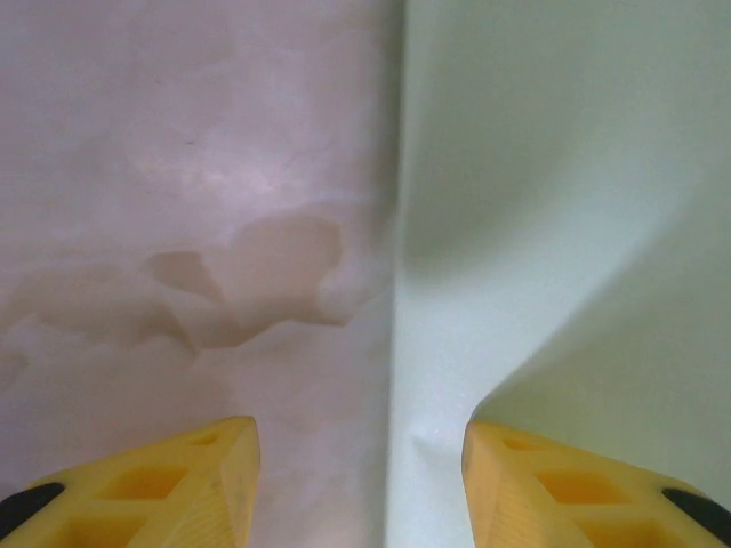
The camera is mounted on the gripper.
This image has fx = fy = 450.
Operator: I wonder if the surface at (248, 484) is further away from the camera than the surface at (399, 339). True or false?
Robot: False
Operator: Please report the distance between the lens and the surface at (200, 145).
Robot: About 3.0 in
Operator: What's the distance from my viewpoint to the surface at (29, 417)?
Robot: About 2.8 in
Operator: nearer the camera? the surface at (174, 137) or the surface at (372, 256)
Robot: The surface at (174, 137)
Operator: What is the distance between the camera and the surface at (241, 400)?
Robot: About 3.8 in
